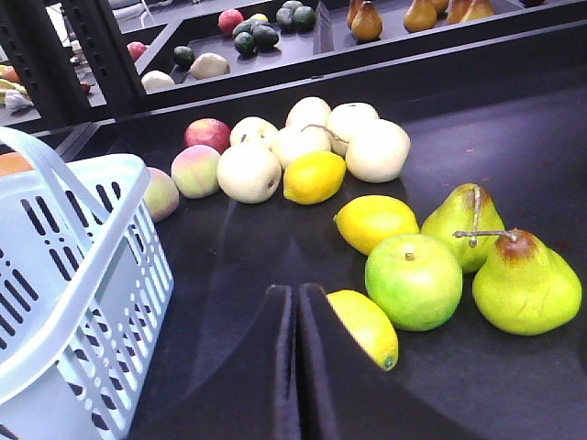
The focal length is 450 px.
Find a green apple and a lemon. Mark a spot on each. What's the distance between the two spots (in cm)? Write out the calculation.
Green apple: pixel (413, 270), depth ≈ 36.4 cm
Lemon: pixel (365, 321), depth ≈ 35.3 cm
Offset in the image plane ≈ 5.5 cm
Depth offset = 36.4 - 35.3 = 1.1 cm
Total distance = √(offset in the image plane² + depth offset²) = √(5.5² + 1.1²) = 5.6 cm
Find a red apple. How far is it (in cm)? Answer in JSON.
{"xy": [211, 132], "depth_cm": 70.6}
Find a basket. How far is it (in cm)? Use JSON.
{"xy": [86, 280], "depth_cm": 30.1}
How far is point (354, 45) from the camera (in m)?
1.131
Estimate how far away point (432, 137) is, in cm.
67.2
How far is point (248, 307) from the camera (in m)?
0.462
